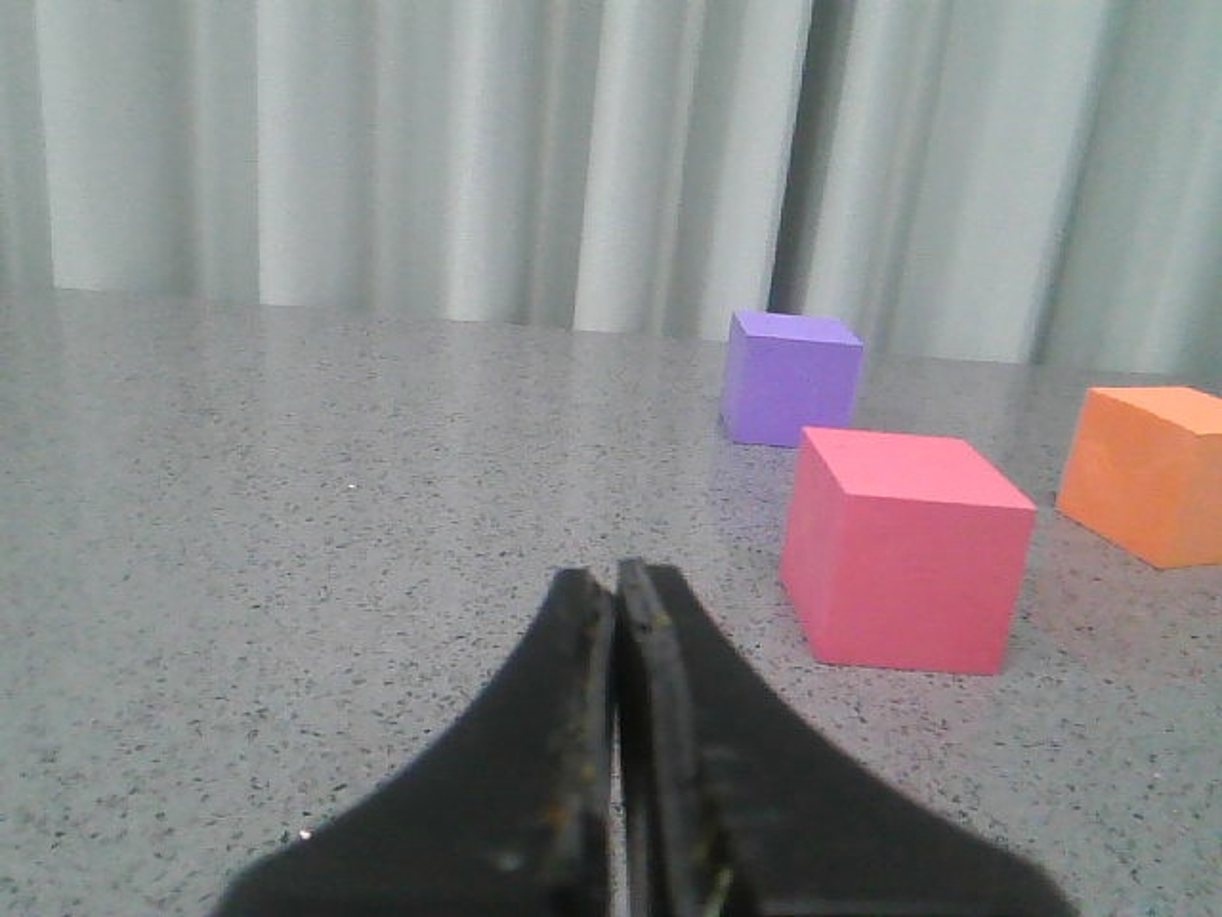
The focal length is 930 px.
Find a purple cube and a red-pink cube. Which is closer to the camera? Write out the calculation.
Purple cube: pixel (791, 363), depth ≈ 48.4 cm
Red-pink cube: pixel (905, 533), depth ≈ 29.1 cm
Comparison: 29.1 < 48.4
Answer: red-pink cube
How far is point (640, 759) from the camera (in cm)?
9.9
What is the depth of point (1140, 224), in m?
0.73
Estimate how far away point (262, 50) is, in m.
0.64
